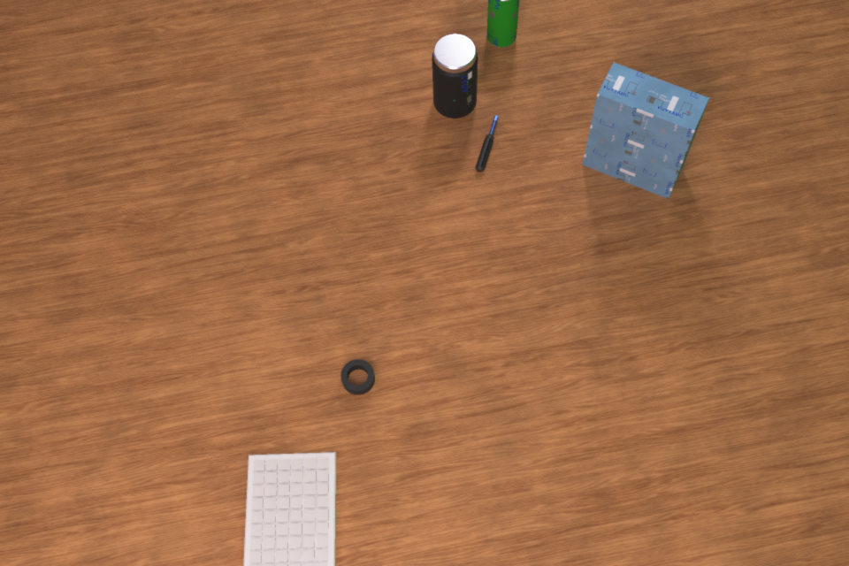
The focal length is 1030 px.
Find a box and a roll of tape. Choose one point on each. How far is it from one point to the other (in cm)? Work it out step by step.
Box: pixel (642, 129), depth ~ 157.3 cm
Roll of tape: pixel (357, 366), depth ~ 158.5 cm
Offset across the image ~ 56.7 cm
Depth offset = 158.5 - 157.3 = 1.2 cm
Straight-line distance = sqrt(offset across the image**2 + depth offset**2) = sqrt(56.7**2 + 1.2**2) = 56.7 cm
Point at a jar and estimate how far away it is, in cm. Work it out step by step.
Position in the image: (455, 76)
Edges: (432, 76), (477, 76)
Apparent size = 477 - 432 = 45 px
Real size ~ 7.2 cm
Distance = focal length * real size / apparent size = 1030 * 7.2 / 45 = 164.8 cm
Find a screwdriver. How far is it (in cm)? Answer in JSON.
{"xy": [486, 148], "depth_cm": 173.8}
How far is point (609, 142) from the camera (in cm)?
164.4
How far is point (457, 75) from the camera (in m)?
1.666
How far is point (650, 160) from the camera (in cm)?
163.4
